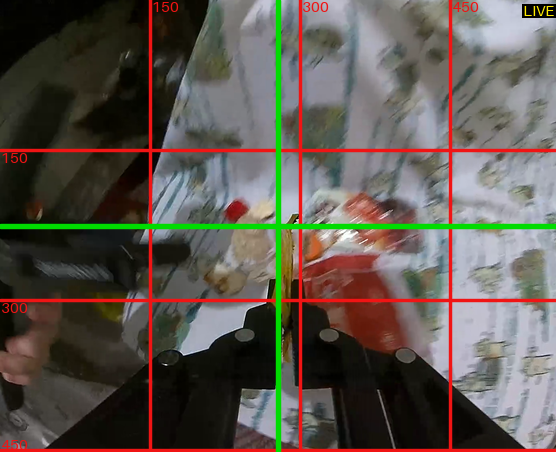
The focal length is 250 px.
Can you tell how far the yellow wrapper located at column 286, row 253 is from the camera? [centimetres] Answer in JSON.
{"answer_cm": 15.2}
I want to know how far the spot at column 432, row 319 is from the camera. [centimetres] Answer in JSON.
{"answer_cm": 17.8}
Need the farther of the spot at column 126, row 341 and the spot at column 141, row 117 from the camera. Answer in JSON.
{"answer": "spot at column 141, row 117"}
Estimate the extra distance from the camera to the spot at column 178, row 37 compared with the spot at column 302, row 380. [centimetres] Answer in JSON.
{"answer_cm": 28.5}
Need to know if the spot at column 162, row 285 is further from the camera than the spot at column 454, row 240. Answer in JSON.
{"answer": true}
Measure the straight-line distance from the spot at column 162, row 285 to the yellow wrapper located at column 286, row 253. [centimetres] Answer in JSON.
{"answer_cm": 18.7}
